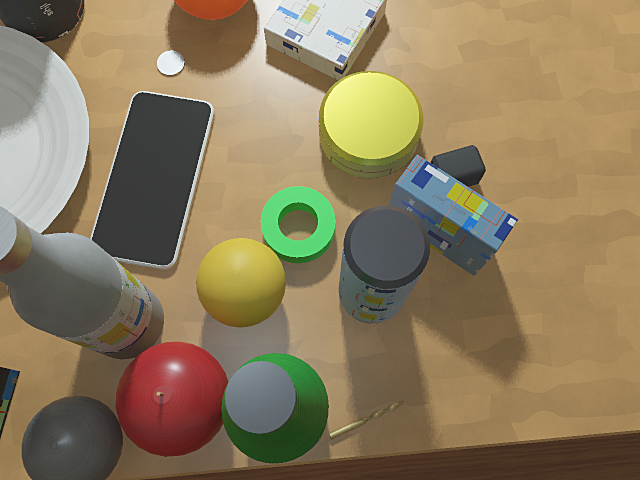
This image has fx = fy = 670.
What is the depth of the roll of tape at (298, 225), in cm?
54.7
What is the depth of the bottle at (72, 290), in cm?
38.5
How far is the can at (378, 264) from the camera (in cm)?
40.9
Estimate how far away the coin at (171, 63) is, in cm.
59.6
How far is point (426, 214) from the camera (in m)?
0.49
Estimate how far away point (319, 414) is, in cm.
35.9
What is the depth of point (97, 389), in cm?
51.2
